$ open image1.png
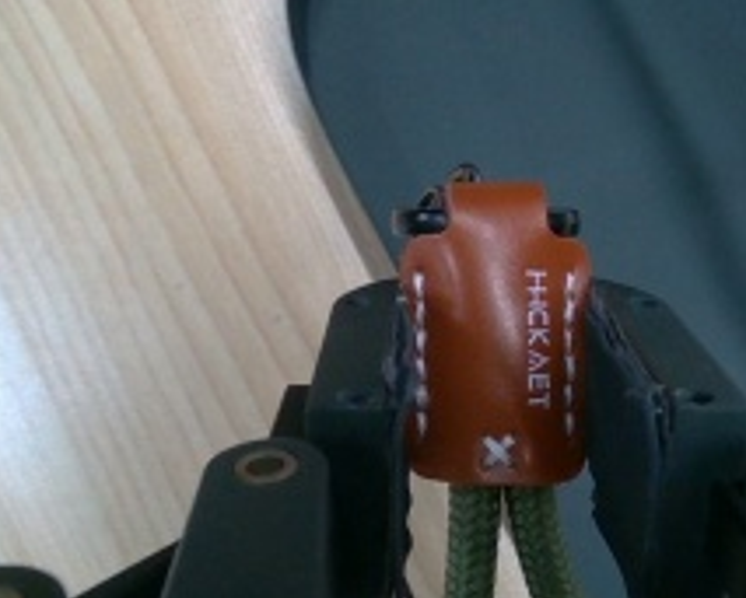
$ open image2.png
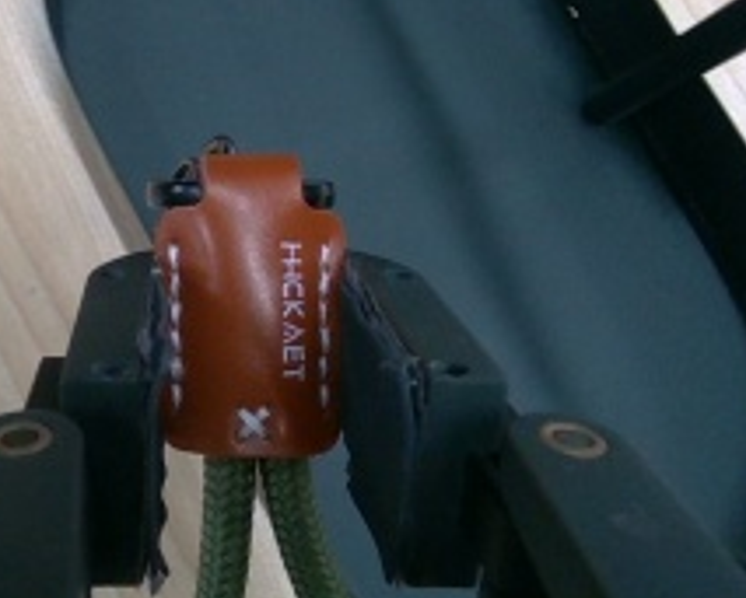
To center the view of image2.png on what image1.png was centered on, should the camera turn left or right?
Left

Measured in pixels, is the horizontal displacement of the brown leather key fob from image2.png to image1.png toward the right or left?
Right

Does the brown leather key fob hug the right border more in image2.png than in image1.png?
No

